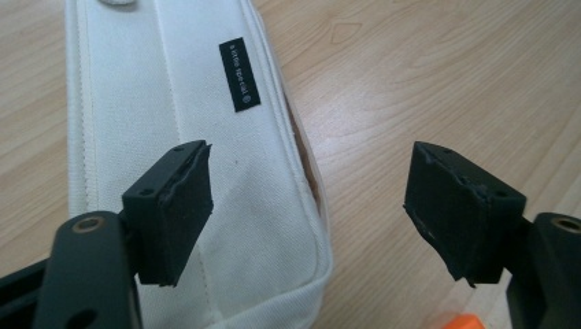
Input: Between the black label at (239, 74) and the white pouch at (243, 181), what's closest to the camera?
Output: white pouch
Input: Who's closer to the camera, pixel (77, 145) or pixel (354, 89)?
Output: pixel (77, 145)
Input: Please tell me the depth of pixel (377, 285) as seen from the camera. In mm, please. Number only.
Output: 153
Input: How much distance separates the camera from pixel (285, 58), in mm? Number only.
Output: 203
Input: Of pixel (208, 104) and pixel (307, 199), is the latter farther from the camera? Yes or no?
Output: no
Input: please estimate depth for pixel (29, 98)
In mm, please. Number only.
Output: 177
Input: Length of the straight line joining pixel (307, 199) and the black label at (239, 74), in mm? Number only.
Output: 91
